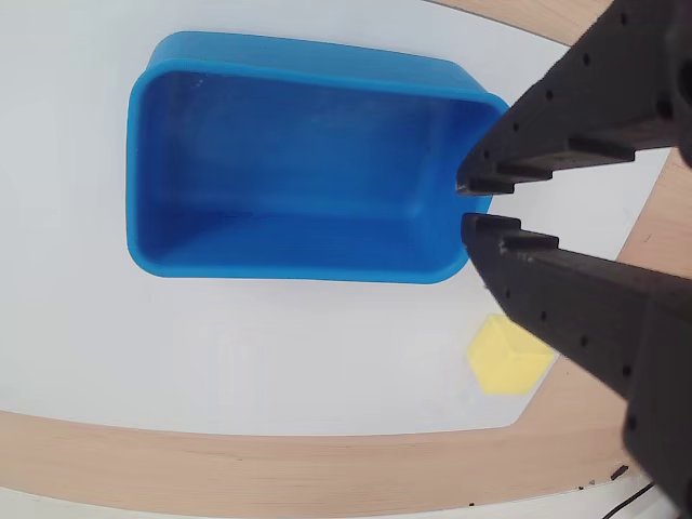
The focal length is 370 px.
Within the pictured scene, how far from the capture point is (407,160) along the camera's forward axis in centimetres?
27.7

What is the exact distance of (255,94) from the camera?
0.239 m

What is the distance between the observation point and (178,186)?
0.851 feet

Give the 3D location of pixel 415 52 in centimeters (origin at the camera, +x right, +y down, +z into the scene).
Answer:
(6.9, -16.0, 26.0)

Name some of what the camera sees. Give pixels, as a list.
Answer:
- cube (506, 356)

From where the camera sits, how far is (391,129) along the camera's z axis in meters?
0.264

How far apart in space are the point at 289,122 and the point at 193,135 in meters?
0.064

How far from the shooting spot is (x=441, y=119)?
26.2cm

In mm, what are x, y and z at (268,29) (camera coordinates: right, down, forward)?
(-30, -161, 239)

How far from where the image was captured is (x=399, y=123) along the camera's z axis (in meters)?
0.263

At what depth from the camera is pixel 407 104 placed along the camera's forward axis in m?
0.257

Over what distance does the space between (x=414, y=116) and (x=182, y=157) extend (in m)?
0.162

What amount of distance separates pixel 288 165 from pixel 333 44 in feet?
0.269

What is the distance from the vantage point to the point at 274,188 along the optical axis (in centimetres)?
27.3

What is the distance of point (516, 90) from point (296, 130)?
172 millimetres
